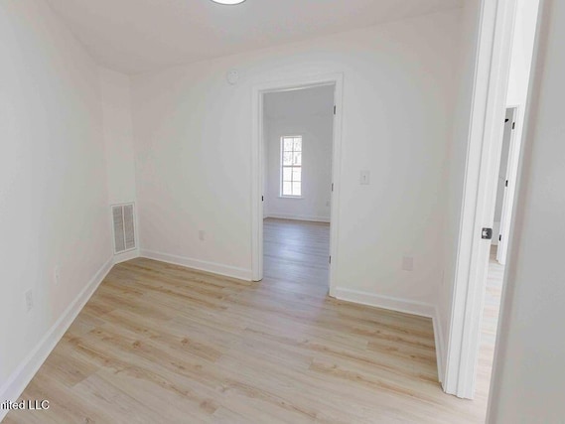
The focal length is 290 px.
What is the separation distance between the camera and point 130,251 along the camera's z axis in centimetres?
391

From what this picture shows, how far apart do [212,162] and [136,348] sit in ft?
6.64

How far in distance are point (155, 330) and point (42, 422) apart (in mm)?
865

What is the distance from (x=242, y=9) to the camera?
219 centimetres

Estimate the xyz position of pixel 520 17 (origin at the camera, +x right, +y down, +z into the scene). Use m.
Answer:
(1.99, -1.63, 2.47)

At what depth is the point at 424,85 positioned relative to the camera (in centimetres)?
236

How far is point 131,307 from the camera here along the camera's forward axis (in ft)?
8.65

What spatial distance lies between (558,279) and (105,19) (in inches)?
123

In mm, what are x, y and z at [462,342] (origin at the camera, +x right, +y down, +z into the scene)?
(976, 707, 1596)

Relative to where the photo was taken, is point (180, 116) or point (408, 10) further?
point (180, 116)

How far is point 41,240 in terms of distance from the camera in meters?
2.00

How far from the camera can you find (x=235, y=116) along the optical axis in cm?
312

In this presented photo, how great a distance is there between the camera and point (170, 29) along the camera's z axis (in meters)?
2.48

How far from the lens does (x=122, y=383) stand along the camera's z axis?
1709 millimetres

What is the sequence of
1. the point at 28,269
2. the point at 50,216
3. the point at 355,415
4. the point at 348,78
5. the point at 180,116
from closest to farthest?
the point at 355,415 < the point at 28,269 < the point at 50,216 < the point at 348,78 < the point at 180,116

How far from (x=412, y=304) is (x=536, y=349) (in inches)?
84.9

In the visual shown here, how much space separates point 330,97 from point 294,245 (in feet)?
11.4

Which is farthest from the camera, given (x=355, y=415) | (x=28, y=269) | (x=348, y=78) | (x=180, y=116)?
(x=180, y=116)

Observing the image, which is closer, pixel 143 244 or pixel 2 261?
pixel 2 261

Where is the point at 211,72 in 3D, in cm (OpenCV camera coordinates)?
(-79, -153, 319)

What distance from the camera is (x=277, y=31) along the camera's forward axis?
253 cm

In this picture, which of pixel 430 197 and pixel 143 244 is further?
pixel 143 244

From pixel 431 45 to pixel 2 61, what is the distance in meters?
2.88
